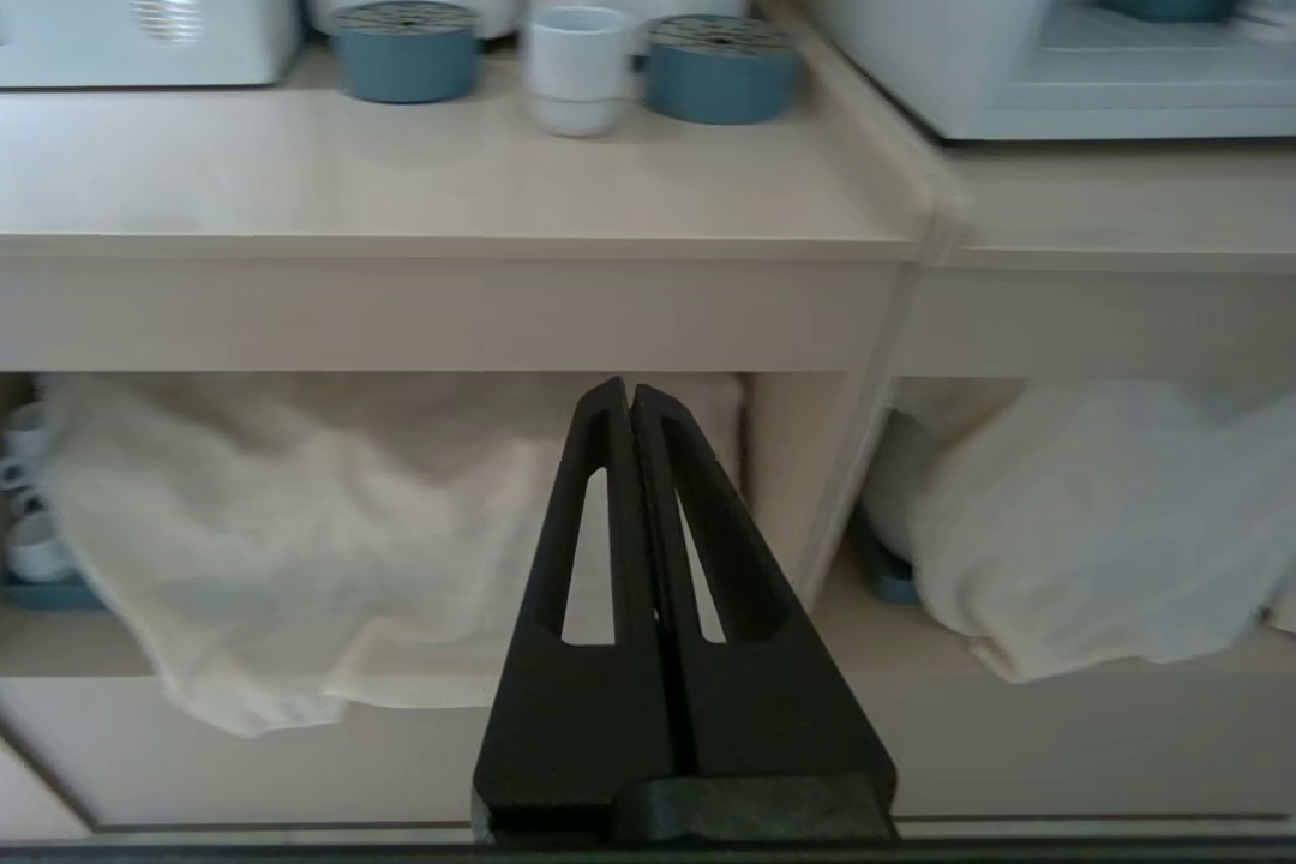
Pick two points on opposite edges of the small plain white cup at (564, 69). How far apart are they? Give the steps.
Real size ≈ 7.7 cm
Endpoints: (522, 64), (632, 77)
Apparent size = √((632 − 522)² + (77 − 64)²) = 111 px
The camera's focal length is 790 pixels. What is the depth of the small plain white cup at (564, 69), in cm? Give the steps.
Depth = focal length × real size ÷ apparent size = 790 × 7.7 ÷ 111 = 54.8 cm
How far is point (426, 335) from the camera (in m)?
0.503
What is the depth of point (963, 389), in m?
0.731
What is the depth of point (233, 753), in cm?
87.9
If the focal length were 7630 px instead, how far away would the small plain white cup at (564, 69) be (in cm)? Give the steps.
Depth = focal length × real size ÷ apparent size = 7630 × 7.7 ÷ 111 = 529.3 cm
